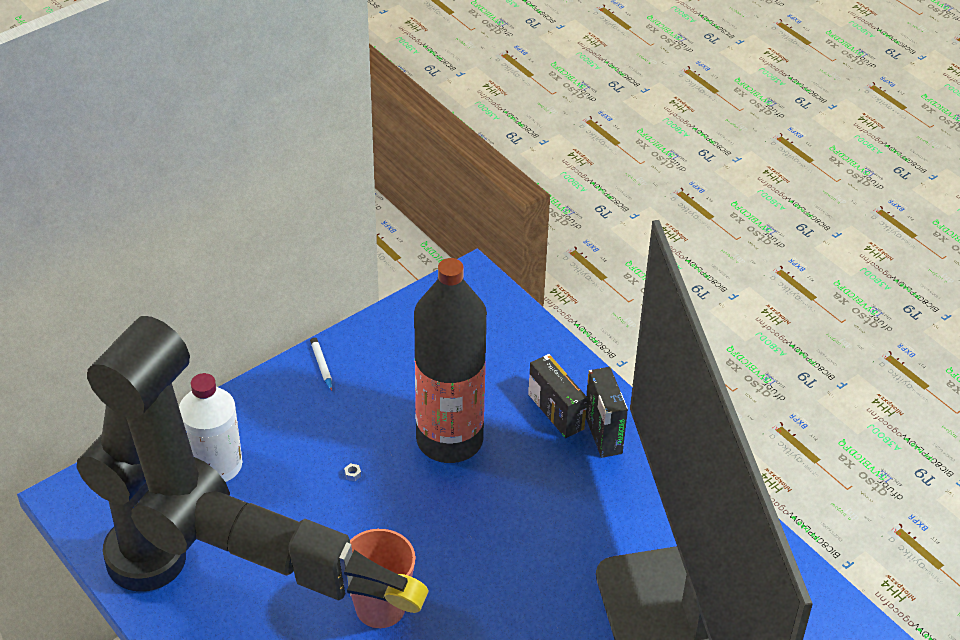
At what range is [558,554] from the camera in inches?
83.73

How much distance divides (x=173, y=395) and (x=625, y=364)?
1733 mm

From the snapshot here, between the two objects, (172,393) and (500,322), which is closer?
(172,393)

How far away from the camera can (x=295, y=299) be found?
9.031 ft

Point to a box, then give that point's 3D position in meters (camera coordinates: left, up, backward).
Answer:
[606,412], at (-0.159, -0.116, -2.169)

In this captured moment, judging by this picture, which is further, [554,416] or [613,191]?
[613,191]

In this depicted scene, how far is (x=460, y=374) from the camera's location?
82.79 inches

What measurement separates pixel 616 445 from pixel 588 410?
0.07 meters

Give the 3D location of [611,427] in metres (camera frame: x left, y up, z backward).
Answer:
(-0.167, -0.136, -2.192)

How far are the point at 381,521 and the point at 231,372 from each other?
2.238ft

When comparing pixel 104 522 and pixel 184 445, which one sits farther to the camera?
pixel 104 522

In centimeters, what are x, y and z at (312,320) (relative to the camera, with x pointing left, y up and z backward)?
(27.3, -0.1, -281.3)

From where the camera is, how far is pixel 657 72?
4.10 meters

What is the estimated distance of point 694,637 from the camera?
2030 millimetres

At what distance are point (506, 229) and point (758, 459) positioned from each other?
66.1cm

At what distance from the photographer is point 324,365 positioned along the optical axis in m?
2.32

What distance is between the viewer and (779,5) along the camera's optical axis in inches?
168.99

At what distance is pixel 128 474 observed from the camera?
192.4 cm
